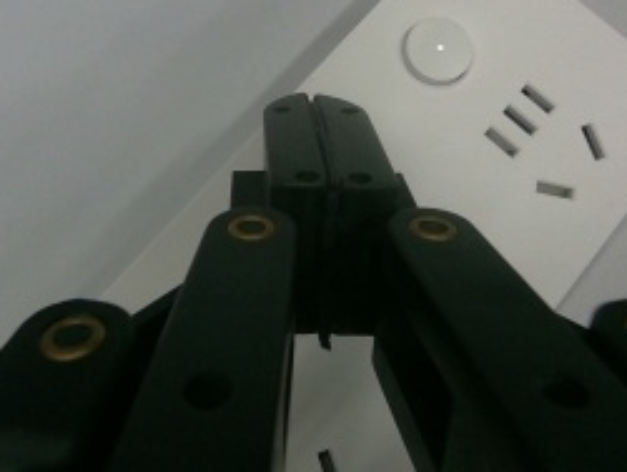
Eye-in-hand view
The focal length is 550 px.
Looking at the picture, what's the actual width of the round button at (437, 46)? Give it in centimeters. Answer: From the image, the width of the round button at (437, 46) is estimated at 1.5 cm.
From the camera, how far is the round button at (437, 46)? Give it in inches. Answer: The z-distance from the camera to the round button at (437, 46) is 4.6 in.
